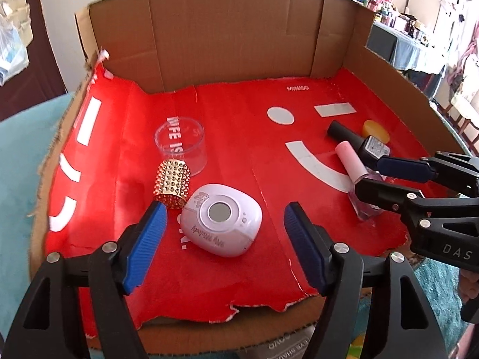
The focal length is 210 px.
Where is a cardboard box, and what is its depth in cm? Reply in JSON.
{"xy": [226, 35], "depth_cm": 22.2}
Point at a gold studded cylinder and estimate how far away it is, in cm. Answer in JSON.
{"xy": [171, 185], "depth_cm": 14.2}
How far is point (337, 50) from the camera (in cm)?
26.0
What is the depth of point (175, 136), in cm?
20.6
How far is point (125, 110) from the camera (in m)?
0.201
